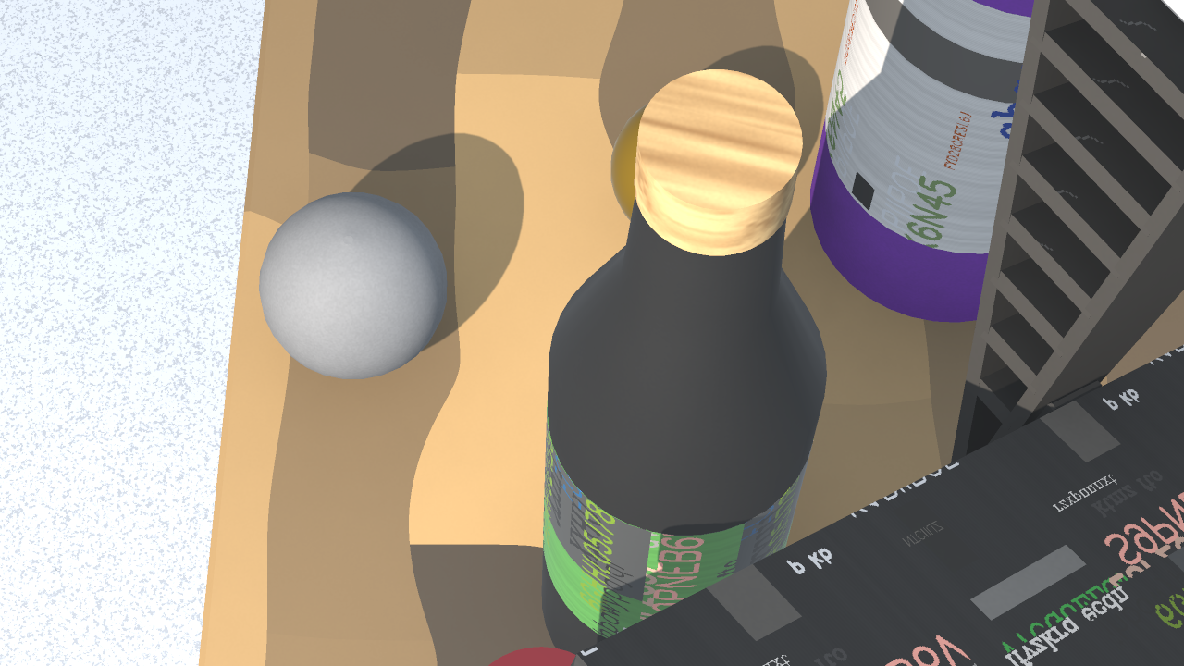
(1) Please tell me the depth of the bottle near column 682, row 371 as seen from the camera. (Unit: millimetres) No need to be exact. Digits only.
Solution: 498
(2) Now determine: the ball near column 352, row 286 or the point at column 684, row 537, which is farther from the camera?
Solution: ball near column 352, row 286
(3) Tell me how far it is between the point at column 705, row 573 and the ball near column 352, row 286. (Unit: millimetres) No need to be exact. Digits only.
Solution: 136
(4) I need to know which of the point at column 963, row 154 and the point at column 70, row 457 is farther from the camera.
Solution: point at column 70, row 457
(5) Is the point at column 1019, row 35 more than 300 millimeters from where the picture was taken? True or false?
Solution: True
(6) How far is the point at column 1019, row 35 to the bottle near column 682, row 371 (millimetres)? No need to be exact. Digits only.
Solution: 133
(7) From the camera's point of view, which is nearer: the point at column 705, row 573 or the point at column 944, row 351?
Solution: point at column 705, row 573
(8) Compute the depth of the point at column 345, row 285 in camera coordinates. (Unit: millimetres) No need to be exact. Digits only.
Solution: 644
